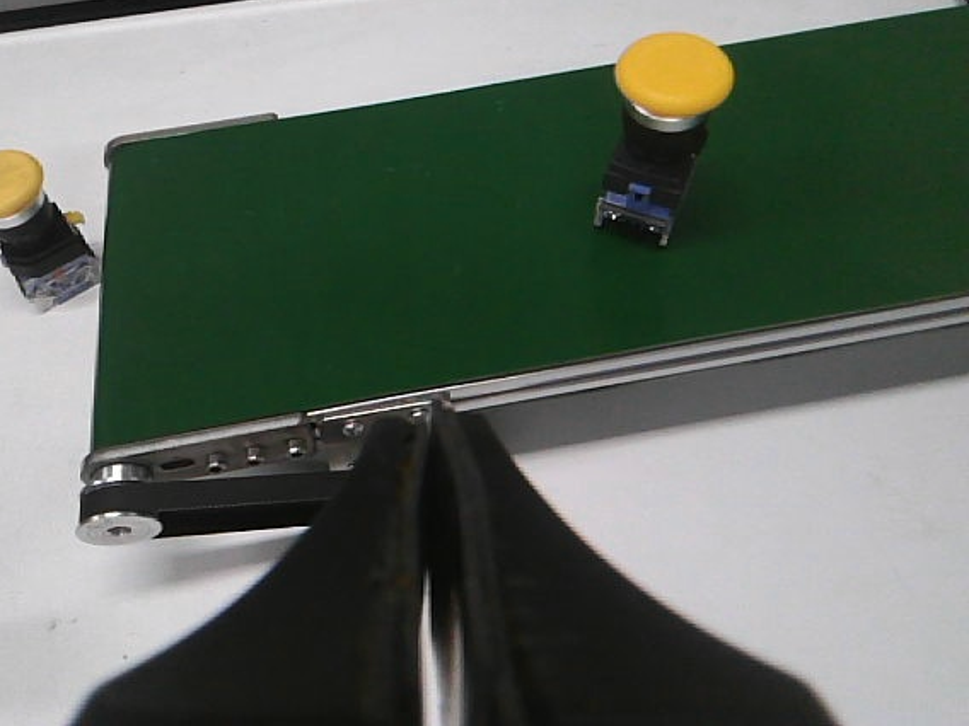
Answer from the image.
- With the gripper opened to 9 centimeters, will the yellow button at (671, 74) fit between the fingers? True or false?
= True
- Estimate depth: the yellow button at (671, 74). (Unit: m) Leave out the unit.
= 0.278
